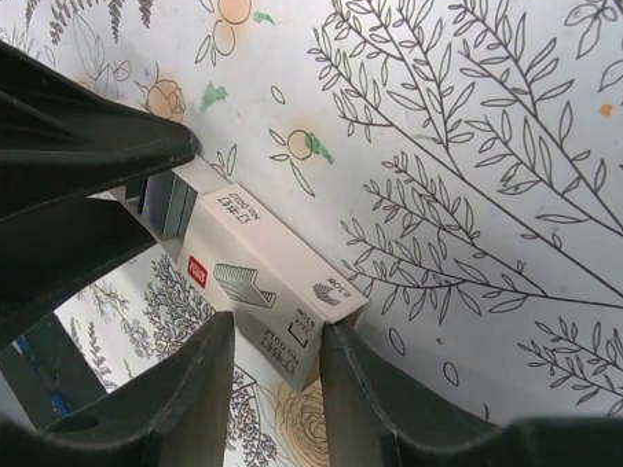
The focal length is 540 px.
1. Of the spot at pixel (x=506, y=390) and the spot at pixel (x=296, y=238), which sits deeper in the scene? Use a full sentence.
Ranking the spot at pixel (x=506, y=390) and the spot at pixel (x=296, y=238) by depth, the farther comes out as the spot at pixel (x=296, y=238).
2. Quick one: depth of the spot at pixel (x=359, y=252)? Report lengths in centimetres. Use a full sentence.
Along the camera's viewing axis, the spot at pixel (x=359, y=252) is 14.0 centimetres out.
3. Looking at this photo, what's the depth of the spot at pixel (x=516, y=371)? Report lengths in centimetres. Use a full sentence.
From the viewpoint of this photo, the spot at pixel (x=516, y=371) is 12.0 centimetres away.
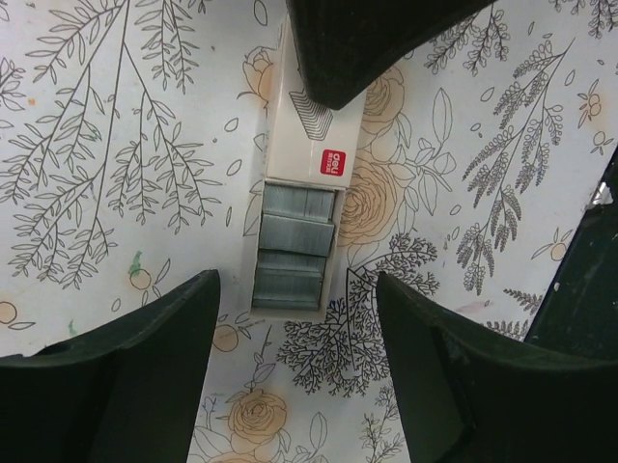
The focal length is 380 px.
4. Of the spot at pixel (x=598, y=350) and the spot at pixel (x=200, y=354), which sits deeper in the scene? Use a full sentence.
Ranking the spot at pixel (x=598, y=350) and the spot at pixel (x=200, y=354) by depth, the farther comes out as the spot at pixel (x=598, y=350).
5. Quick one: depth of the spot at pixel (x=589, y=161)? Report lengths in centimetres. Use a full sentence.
Along the camera's viewing axis, the spot at pixel (x=589, y=161) is 16.5 centimetres out.
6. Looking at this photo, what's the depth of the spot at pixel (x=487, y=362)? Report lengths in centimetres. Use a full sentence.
From the viewpoint of this photo, the spot at pixel (x=487, y=362) is 6.3 centimetres away.
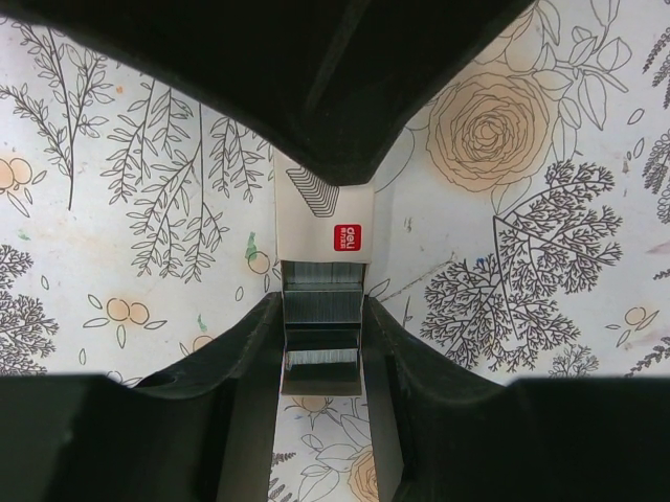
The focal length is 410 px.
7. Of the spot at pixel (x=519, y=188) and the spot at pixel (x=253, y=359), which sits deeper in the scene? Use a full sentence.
Ranking the spot at pixel (x=519, y=188) and the spot at pixel (x=253, y=359) by depth, the farther comes out as the spot at pixel (x=519, y=188).
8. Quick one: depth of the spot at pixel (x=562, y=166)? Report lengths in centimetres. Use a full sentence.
Along the camera's viewing axis, the spot at pixel (x=562, y=166) is 13.4 centimetres out.
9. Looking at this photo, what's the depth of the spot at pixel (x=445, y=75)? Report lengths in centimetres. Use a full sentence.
From the viewpoint of this photo, the spot at pixel (x=445, y=75) is 7.4 centimetres away.
